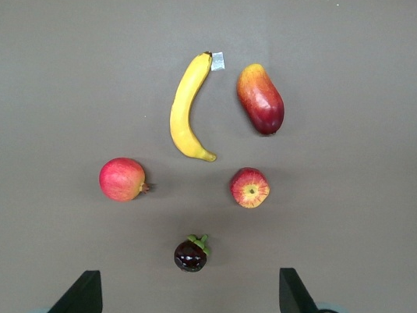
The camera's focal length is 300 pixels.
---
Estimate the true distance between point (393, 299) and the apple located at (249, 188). Approx. 399 millimetres.
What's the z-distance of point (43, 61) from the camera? Approx. 545 millimetres.
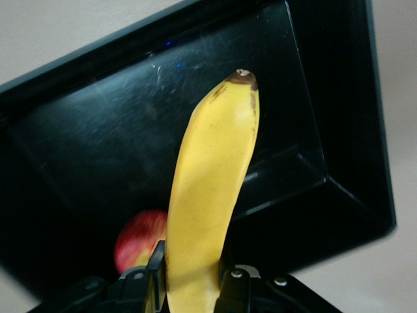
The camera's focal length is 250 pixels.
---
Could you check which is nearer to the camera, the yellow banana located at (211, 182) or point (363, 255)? The yellow banana located at (211, 182).
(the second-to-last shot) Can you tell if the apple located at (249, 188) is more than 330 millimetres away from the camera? Yes.
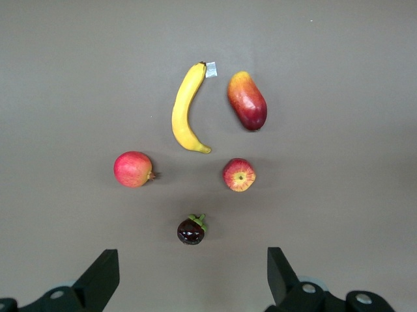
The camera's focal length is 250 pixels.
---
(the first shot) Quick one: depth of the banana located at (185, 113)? Approx. 519 millimetres.
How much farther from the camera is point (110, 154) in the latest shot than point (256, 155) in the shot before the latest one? 280 millimetres.
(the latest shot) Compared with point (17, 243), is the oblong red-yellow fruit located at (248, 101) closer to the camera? Yes.
